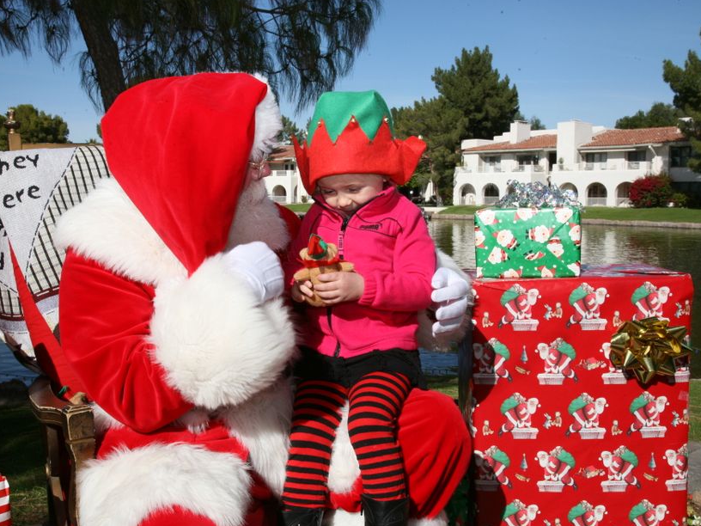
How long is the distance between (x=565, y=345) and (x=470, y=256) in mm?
14671

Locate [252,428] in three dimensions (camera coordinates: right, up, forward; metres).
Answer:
(-0.27, -0.46, 1.86)

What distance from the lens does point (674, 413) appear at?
7.81ft

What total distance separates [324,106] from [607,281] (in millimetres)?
1131

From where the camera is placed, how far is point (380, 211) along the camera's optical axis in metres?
2.23

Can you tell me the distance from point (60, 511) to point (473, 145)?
144 ft

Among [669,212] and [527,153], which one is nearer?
[669,212]

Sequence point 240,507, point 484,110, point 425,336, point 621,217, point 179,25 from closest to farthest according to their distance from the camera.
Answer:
point 240,507
point 425,336
point 179,25
point 621,217
point 484,110

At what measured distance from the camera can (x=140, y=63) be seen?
442 centimetres

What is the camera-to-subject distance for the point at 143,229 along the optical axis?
1.79 meters

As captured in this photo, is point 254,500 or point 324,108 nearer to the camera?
point 254,500

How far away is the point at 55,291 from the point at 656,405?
2.24m

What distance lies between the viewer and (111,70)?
3.95m

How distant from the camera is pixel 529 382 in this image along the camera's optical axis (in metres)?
2.38

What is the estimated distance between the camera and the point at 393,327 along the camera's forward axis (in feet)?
6.99

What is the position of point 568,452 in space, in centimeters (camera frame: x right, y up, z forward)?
(77, -67, 240)

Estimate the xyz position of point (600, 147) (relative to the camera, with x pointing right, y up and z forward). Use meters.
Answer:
(14.16, 6.53, 38.80)

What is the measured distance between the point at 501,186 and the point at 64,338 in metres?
40.2

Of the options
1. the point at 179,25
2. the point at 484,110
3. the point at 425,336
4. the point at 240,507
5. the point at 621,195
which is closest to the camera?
the point at 240,507

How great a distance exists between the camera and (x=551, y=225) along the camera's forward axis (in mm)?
2347

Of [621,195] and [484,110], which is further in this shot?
[484,110]

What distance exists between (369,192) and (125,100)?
807 millimetres

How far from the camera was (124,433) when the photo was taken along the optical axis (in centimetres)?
182
